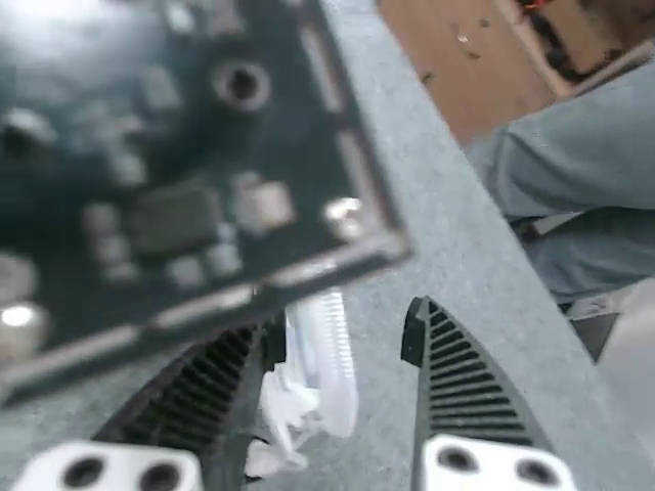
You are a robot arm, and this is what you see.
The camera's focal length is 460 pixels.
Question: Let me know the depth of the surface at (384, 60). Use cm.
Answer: 53.2 centimeters

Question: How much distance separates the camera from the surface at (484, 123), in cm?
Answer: 146.4 centimeters

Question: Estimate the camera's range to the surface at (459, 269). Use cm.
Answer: 47.1 centimeters

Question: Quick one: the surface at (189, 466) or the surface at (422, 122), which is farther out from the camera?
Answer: The surface at (422, 122)

